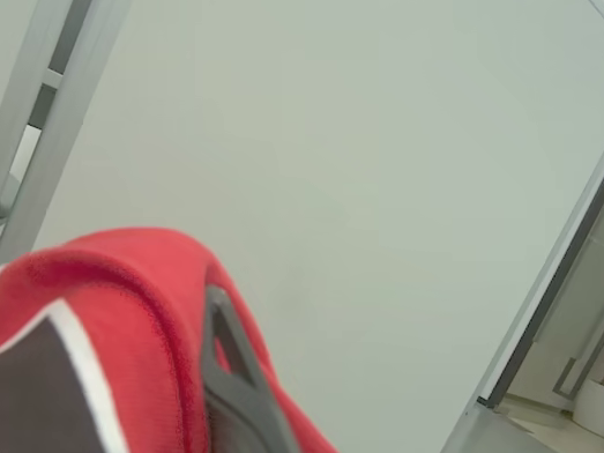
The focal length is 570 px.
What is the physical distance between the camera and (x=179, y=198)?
0.70m

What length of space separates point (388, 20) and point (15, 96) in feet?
1.67

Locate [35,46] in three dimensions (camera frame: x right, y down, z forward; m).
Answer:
(-0.272, -0.189, 0.550)

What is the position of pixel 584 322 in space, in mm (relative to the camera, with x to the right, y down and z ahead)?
(1943, 690, 4537)

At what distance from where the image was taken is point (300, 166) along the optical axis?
2.645 ft

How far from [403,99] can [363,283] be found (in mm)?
285

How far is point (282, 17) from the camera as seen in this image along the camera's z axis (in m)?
0.72

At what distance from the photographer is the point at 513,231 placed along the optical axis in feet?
3.76

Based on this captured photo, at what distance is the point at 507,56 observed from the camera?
989 mm

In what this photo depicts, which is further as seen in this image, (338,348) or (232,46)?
(338,348)

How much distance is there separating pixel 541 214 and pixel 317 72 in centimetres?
60.5

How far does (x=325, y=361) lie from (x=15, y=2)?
27.43 inches

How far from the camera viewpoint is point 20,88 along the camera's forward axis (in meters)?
0.55

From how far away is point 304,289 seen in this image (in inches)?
34.59

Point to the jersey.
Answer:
[64,381]

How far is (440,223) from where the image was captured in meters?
1.02

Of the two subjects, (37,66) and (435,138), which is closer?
(37,66)

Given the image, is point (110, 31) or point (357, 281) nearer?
point (110, 31)
